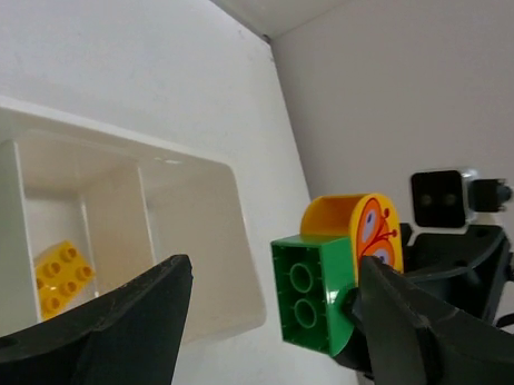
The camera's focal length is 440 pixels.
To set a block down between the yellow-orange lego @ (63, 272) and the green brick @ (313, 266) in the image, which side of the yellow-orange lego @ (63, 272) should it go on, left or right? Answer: right
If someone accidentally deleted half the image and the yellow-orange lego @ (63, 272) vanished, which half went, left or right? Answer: left
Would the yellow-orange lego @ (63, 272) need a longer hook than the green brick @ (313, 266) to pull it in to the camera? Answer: yes
